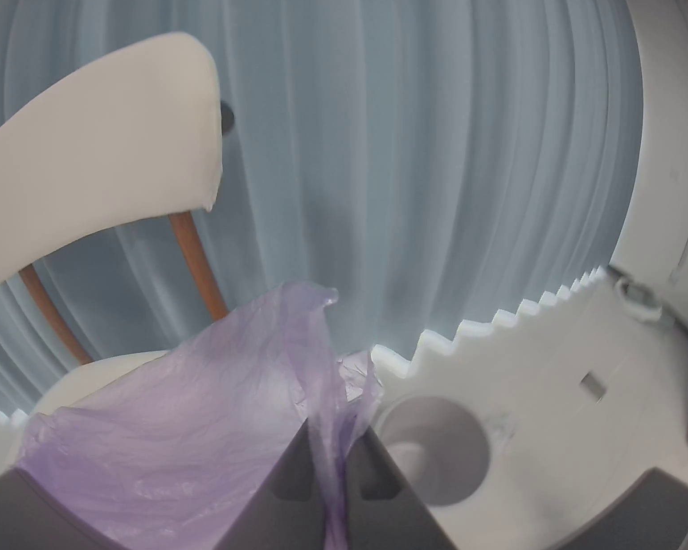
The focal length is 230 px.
The z-distance from the camera to the surface at (397, 382) is 726 millimetres.
The distance from the surface at (125, 342) to the surface at (397, 382) is 793 millimetres.
From the camera's viewpoint, the closer of the surface at (263, 192) and the surface at (515, 192) is the surface at (263, 192).
